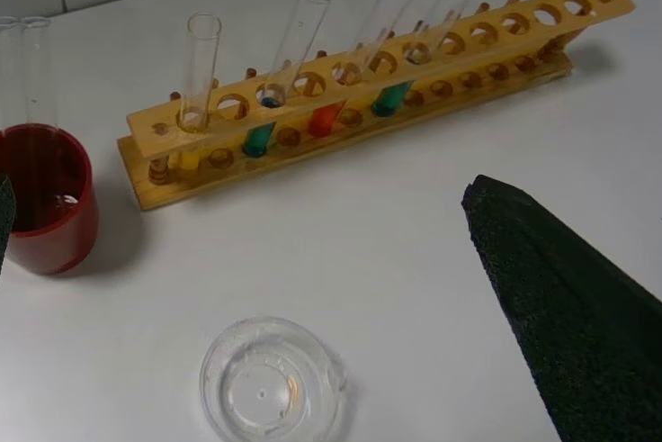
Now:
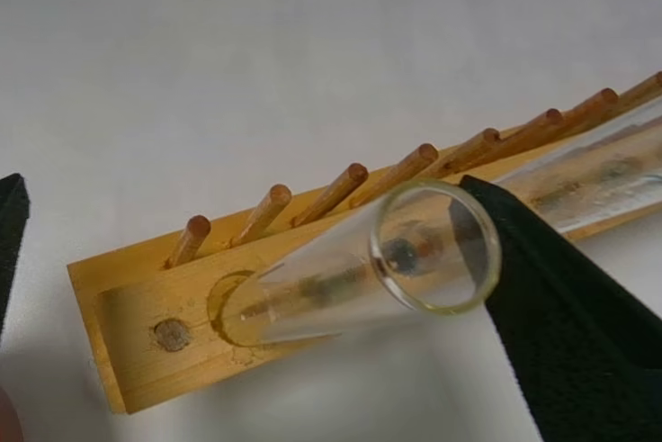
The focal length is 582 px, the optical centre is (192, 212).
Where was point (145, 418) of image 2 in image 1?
[158, 216]
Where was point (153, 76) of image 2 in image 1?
[162, 53]
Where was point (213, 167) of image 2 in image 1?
hidden
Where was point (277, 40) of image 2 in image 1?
[233, 30]
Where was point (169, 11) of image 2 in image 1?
[171, 19]
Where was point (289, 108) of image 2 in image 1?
[239, 65]
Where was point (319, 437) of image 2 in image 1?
[252, 224]
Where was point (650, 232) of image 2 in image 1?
[459, 123]
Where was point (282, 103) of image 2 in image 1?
[235, 63]
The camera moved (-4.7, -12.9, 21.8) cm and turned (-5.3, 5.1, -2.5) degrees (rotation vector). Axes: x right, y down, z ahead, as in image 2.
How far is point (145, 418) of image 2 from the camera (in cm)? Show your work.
In image 1: (158, 216)
Lens distortion: small
With the camera's turn undone = (158, 216) rotated by (5.3, -5.1, 2.5) degrees = (106, 159)
Shift in y = 159 - 418 = -259 px
Pixels from centre = 159 - 212 = -53 px
Depth = (focal length * move down - pixels from centre * move ahead) / shift = (582 * (-12.9) - (-53) * 21.8) / (-259) = (-7507.8 - (-1155.4)) / (-259) = -6352.4 / (-259) = 24.5 cm
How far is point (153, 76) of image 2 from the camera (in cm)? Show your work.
In image 1: (162, 53)
Lens distortion: small
With the camera's turn undone = (162, 53) rotated by (5.3, -5.1, 2.5) degrees = (116, -11)
Shift in y = -11 - 76 = -87 px
Pixels from centre = -11 - 212 = -223 px
Depth = (focal length * move down - pixels from centre * move ahead) / shift = (582 * (-12.9) - (-223) * 21.8) / (-87) = (-7507.8 - (-4861.4)) / (-87) = -2646.4 / (-87) = 30.4 cm
